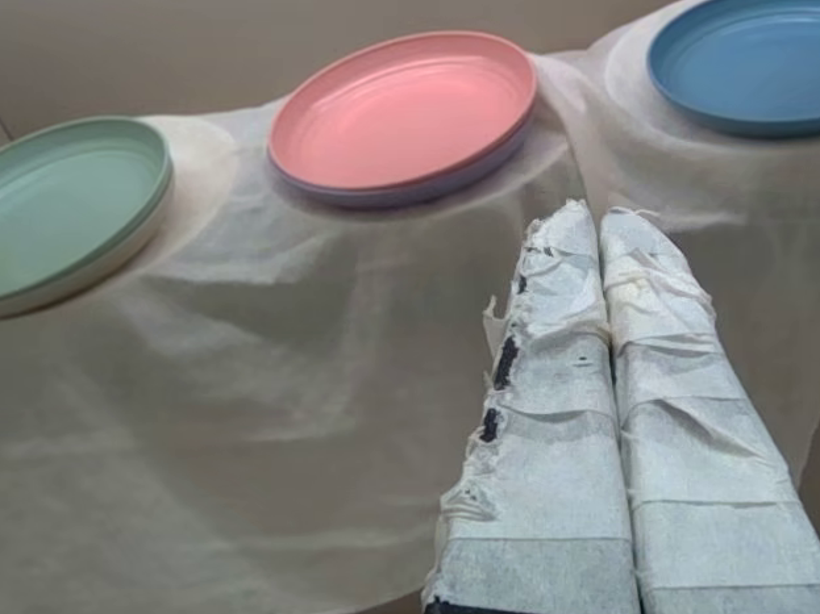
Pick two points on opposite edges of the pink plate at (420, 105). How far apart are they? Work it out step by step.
Actual size: about 19.7 cm
Opposite edges: (269, 148), (535, 74)
Size in pixels = sqrt((535 - 269)^2 + (148 - 74)^2) = 276 px
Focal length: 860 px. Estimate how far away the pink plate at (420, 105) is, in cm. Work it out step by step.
Distance from the camera = focal length * actual size / size in pixels = 860 * 19.7 / 276 = 61.4 cm
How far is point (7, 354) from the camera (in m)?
0.54
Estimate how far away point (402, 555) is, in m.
0.55
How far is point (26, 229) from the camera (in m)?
0.60
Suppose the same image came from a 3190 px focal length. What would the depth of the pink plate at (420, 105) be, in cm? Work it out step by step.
Distance from the camera = focal length * actual size / size in pixels = 3190 * 19.7 / 276 = 227.7 cm
